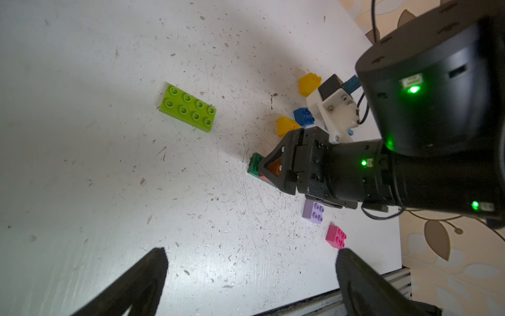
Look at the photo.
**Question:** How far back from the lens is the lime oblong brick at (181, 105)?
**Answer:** 212 mm.

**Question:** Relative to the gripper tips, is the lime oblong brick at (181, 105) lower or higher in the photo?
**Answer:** Higher.

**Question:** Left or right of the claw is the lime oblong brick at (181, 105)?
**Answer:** Left.

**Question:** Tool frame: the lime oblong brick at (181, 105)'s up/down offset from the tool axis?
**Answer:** Up: 45 mm.

